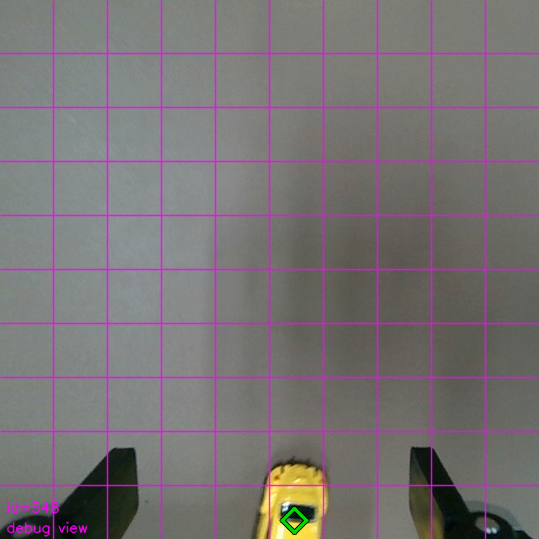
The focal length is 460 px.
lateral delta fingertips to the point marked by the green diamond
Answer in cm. 0.4 right
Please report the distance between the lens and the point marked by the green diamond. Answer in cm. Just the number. 30.4
